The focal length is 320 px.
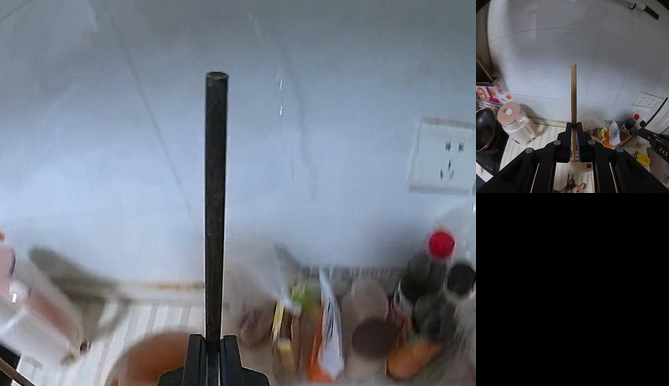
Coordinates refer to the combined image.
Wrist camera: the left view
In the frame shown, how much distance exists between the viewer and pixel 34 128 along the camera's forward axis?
0.31 metres

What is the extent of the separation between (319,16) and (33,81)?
271mm

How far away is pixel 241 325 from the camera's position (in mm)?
481

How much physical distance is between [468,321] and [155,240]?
1.436 feet

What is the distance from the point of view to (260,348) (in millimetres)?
461

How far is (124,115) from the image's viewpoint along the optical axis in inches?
11.66

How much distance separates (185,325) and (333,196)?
346 millimetres

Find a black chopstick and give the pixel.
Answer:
(216,200)

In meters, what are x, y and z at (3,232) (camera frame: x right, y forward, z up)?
(-0.429, 0.473, -0.051)

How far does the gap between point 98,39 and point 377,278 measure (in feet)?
1.48

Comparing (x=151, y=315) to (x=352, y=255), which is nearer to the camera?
(x=352, y=255)

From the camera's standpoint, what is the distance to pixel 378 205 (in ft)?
1.10

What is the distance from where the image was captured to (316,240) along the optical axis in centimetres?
39.0

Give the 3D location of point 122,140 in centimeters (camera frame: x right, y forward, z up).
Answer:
(-11.9, 31.9, 5.9)

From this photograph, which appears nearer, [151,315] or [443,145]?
[443,145]

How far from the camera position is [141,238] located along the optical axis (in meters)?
0.44

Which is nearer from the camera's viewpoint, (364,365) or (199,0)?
(199,0)

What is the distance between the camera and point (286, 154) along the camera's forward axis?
1.017ft
